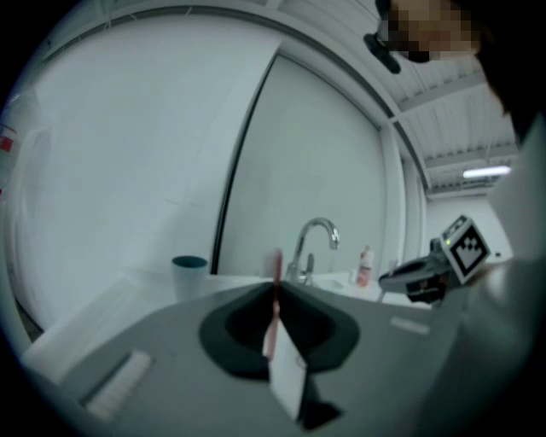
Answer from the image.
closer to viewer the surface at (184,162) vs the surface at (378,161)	The surface at (184,162).
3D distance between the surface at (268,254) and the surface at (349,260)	63.7cm.
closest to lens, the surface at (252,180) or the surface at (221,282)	The surface at (221,282).
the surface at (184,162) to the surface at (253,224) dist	34.6cm.
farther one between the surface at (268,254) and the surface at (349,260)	The surface at (349,260).
